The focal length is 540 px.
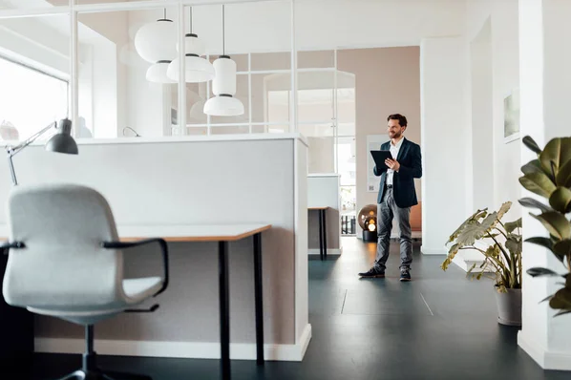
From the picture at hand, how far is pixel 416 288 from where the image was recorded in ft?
15.2

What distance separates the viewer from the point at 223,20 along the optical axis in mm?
7477

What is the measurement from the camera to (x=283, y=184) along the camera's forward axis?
2.87m

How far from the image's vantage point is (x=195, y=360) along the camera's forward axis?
9.37 feet

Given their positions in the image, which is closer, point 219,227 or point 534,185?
point 534,185

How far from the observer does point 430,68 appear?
7305 millimetres

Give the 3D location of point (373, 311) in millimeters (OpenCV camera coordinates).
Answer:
(616, 849, 3779)

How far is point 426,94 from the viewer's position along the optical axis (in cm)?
731

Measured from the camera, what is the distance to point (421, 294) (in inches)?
173

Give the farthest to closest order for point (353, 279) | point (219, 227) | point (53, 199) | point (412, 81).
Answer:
point (412, 81) → point (353, 279) → point (219, 227) → point (53, 199)

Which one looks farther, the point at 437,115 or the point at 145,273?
the point at 437,115

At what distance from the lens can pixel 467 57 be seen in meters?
7.11

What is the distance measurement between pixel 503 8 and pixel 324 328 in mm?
3751

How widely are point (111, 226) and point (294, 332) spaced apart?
1.30 m

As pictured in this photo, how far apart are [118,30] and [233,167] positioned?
5718mm

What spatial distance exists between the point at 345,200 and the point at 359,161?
2293 mm

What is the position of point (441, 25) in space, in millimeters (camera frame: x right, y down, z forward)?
(2092, -2207, 7258)

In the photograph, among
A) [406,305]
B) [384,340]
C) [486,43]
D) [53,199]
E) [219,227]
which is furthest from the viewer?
[486,43]

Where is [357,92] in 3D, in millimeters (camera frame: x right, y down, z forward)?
(1392, -1890, 10461)

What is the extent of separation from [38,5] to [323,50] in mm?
3745

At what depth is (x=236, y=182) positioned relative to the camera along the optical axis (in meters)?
2.92

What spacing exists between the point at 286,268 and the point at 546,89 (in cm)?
155

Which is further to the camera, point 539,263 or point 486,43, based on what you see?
point 486,43
